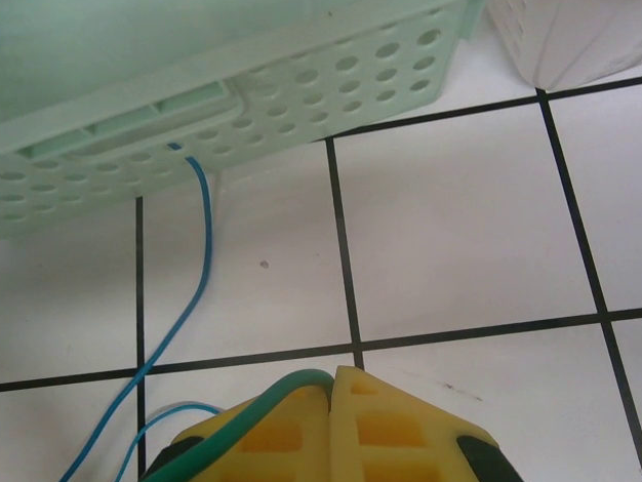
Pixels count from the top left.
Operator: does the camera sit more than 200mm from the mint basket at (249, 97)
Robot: No.
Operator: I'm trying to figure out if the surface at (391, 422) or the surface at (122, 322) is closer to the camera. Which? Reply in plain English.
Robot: The surface at (391, 422).
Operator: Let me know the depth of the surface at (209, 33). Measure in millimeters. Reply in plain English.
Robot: About 218mm.
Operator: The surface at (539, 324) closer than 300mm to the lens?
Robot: Yes.
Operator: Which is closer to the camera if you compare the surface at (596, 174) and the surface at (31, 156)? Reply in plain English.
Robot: I'd say the surface at (31, 156).
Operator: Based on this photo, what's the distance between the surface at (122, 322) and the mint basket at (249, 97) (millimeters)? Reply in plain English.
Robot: My estimate is 122mm.
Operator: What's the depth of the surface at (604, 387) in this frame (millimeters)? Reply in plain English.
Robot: Looks like 154mm.
